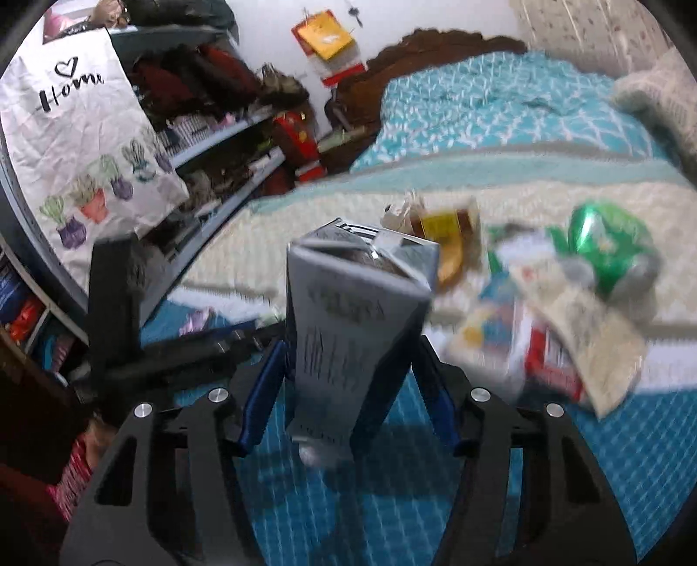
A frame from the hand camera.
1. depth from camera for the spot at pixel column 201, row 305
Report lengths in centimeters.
44.9 centimeters
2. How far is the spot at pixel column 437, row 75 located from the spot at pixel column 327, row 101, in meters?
0.935 meters
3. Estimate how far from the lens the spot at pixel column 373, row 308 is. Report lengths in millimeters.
81 millimeters
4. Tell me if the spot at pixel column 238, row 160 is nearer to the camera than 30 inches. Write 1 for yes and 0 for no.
0
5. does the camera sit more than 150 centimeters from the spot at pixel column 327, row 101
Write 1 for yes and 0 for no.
1
